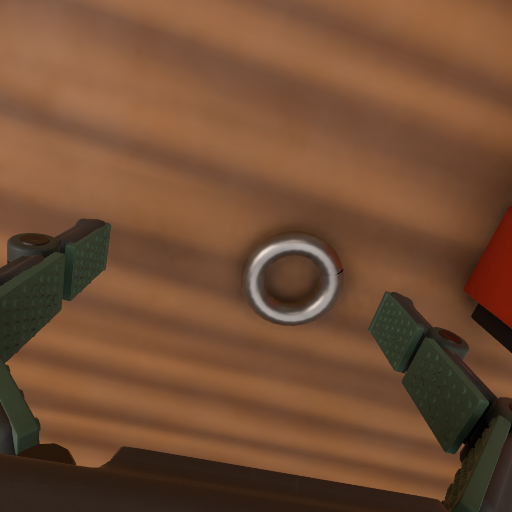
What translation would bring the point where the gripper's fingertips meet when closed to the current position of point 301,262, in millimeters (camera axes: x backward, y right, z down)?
(-30, 31, -8)

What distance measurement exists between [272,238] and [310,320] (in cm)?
5.5

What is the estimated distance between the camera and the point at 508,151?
17.8cm

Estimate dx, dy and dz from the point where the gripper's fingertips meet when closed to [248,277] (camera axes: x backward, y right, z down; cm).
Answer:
(-1.8, -0.1, 0.0)

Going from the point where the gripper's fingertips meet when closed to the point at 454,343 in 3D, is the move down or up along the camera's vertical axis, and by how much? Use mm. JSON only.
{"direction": "down", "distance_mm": 23}

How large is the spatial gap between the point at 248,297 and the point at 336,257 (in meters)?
0.054

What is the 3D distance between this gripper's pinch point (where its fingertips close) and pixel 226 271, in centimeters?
3.4

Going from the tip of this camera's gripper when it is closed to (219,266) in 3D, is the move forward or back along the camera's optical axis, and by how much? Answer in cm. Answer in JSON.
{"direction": "forward", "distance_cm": 2.9}

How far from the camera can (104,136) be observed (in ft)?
0.563

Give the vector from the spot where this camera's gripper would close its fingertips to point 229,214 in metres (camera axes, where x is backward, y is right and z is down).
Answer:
(-0.018, -0.011, -0.035)

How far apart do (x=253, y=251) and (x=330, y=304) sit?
55 mm

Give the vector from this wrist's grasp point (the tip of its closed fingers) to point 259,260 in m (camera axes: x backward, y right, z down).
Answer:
(-0.014, 0.006, -0.010)

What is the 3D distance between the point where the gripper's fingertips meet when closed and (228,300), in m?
0.043

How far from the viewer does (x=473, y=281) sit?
0.200 metres

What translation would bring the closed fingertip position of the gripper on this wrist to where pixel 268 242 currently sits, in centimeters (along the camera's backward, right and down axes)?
(-1.3, 1.0, -1.9)

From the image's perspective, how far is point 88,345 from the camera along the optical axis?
0.218m

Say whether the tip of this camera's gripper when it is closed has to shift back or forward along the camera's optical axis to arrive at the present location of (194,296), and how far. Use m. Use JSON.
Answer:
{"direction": "forward", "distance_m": 0.036}

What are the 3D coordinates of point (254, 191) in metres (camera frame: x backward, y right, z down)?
(-0.183, -0.001, -0.035)

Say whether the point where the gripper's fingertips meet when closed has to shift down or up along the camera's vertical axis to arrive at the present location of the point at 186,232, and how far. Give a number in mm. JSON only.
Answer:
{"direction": "up", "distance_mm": 25}

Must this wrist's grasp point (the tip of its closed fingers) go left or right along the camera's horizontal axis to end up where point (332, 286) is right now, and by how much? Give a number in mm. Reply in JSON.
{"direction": "right", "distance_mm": 47}
